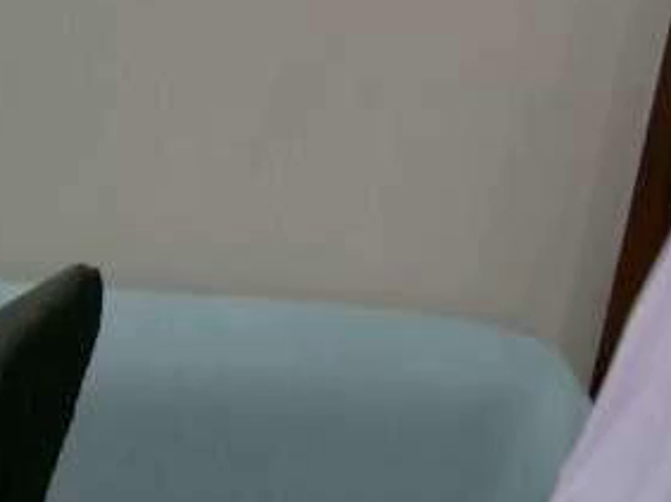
### Does the point at [548, 110] lie beyond 50cm of the camera? Write 1 for yes and 0 for no.
1

### Does the point at [172, 427] lie beyond 50cm of the camera? Write 1 for yes and 0 for no.
1

### Does the point at [167, 196] lie beyond 100cm of the camera? Write 1 for yes and 0 for no.
0

### Does the point at [586, 82] lie beyond 220cm of the camera? Write 1 for yes and 0 for no.
0

### Does the point at [460, 403] lie beyond 100cm of the camera? Write 1 for yes and 0 for no.
0

### Does the point at [281, 239] lie beyond 43cm of the camera? Write 1 for yes and 0 for no.
1

